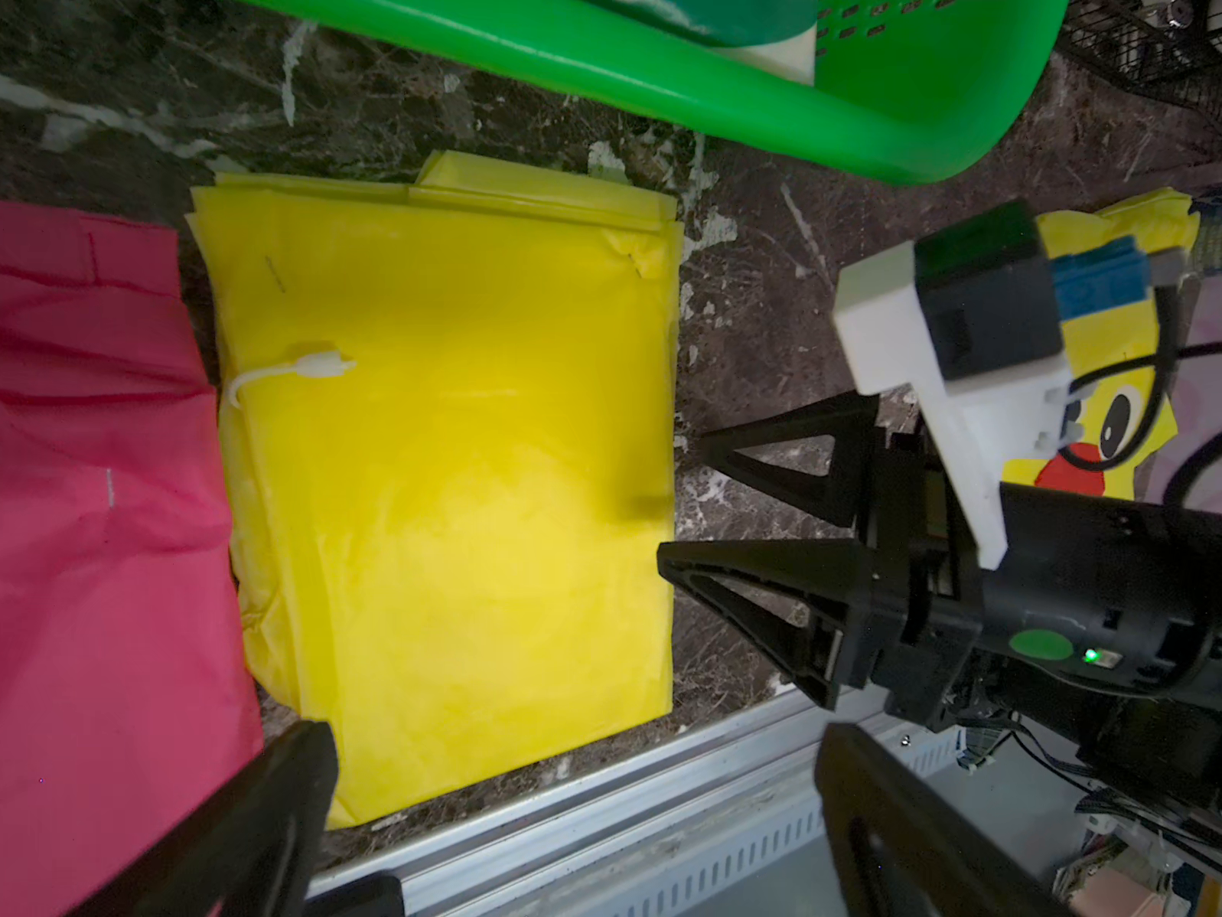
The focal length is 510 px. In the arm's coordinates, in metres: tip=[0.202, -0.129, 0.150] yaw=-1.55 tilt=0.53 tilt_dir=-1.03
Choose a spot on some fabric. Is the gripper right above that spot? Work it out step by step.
Fabric: at (450, 486)
Spot straight below the gripper: (436, 532)
Offset right in the image ≈ 0.006 m
Offset up in the image ≈ 0.016 m
Image right, in the arm's axes = (cos(yaw), sin(yaw)) = (cos(-1.55), sin(-1.55)) = (0.021, -1.000)
Image up, in the arm's axes = (-sin(yaw), cos(yaw)) = (1.000, 0.021)
Move = offset right × image right + offset up × image up = 0.006 × (0.021, -1.000) + 0.016 × (1.000, 0.021) = (0.016, -0.006) m
New position = tip + move = (0.202, -0.129) + (0.016, -0.006) = (0.218, -0.135) m
Distance to move = √(0.016² + (-0.006)²) = 0.017 m
Lined up (within 0.02 m)? 0.017 < 0.02, so yes
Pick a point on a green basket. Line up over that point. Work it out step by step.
Green basket: at (924, 68)
Spot straight below the gripper: (436, 532)
Offset right in the image ≈ 0.173 m
Offset up in the image ≈ 0.158 m
Image right, in the arm's axes = (cos(yaw), sin(yaw)) = (cos(-1.55), sin(-1.55)) = (0.021, -1.000)
Image up, in the arm's axes = (-sin(yaw), cos(yaw)) = (1.000, 0.021)
Move = offset right × image right + offset up × image up = 0.173 × (0.021, -1.000) + 0.158 × (1.000, 0.021) = (0.162, -0.170) m
New position = tip + move = (0.202, -0.129) + (0.162, -0.170) = (0.364, -0.299) m
Distance to move = √(0.162² + (-0.170)²) = 0.235 m
Lined up before the move (within 0.02 m)? 0.235 ≥ 0.02, so no
